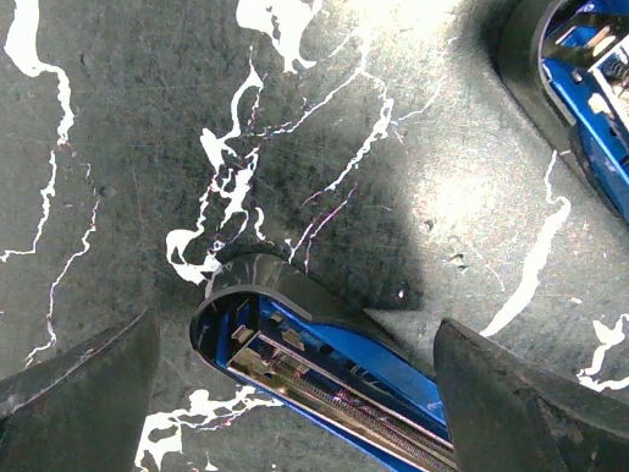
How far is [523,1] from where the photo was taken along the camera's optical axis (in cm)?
12.0

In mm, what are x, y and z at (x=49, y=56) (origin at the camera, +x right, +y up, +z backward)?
(-60, 41, -120)

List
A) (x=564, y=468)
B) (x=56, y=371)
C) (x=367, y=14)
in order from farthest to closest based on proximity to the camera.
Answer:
1. (x=367, y=14)
2. (x=56, y=371)
3. (x=564, y=468)

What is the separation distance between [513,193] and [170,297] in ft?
0.328

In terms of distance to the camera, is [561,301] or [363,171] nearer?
[363,171]

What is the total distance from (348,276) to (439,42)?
0.216ft

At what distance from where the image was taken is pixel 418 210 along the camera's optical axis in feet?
0.476

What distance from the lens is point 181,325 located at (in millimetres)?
155

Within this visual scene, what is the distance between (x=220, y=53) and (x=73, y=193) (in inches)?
2.05

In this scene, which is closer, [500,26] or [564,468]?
[564,468]

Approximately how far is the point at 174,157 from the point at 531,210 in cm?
9.8

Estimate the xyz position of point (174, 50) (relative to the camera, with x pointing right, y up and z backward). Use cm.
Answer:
(-3.2, 4.2, -12.2)

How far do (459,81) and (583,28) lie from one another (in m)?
0.030

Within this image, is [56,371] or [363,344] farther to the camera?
[363,344]

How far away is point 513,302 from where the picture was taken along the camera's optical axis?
16.1 cm

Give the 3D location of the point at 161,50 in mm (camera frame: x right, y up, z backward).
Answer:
(-35, 42, -121)

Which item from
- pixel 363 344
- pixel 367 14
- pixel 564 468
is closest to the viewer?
pixel 564 468

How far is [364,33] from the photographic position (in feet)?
0.406

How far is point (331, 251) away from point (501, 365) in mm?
60

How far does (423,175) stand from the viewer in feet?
0.461

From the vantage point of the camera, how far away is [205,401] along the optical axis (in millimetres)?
169

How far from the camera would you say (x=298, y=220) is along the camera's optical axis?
0.143 m

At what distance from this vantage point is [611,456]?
63 mm
